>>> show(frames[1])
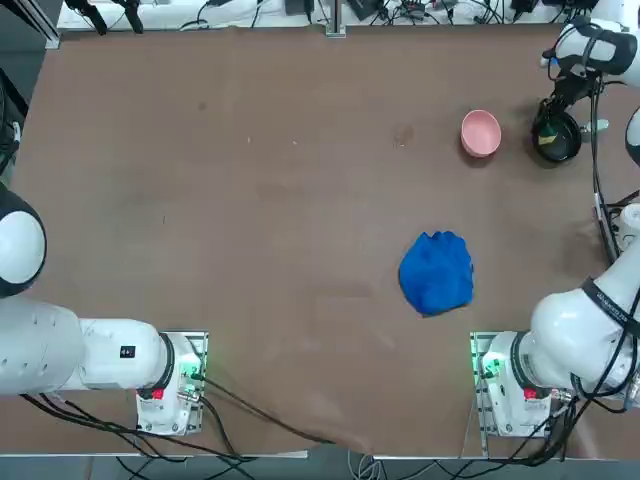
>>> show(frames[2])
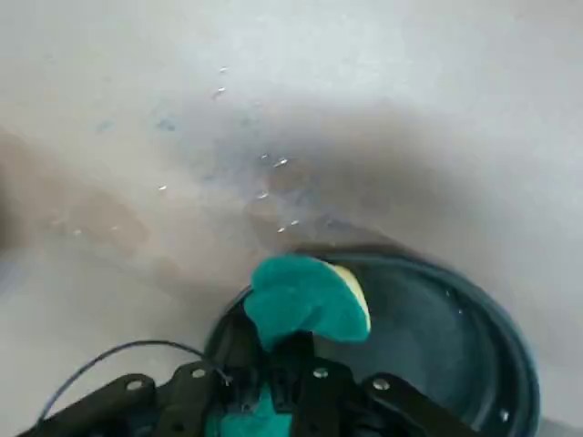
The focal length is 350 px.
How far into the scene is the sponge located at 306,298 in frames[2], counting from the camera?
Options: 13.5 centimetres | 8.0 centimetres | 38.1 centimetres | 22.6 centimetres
13.5 centimetres
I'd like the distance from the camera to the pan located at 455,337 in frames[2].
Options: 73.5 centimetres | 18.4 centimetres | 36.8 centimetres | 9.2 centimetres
18.4 centimetres
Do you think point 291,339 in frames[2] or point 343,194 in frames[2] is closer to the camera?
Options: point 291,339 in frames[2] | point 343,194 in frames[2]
point 291,339 in frames[2]
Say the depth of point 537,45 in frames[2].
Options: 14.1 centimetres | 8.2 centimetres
14.1 centimetres
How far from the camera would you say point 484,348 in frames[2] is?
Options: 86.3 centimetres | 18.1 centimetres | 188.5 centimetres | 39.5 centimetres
18.1 centimetres
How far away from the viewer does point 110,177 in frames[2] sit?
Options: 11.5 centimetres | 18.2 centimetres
18.2 centimetres
